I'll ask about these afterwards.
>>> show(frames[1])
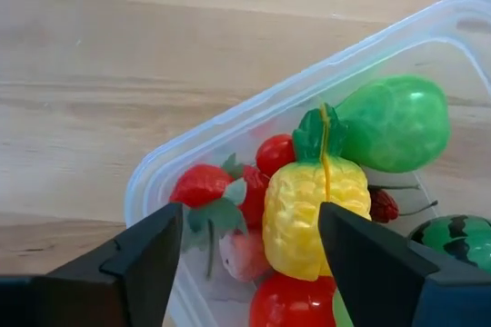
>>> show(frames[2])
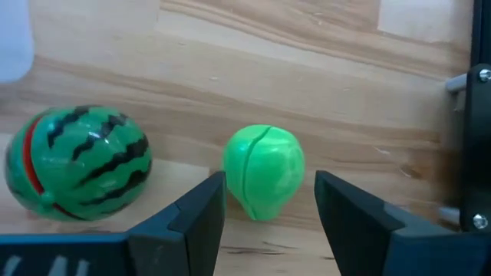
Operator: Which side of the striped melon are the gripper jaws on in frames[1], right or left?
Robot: left
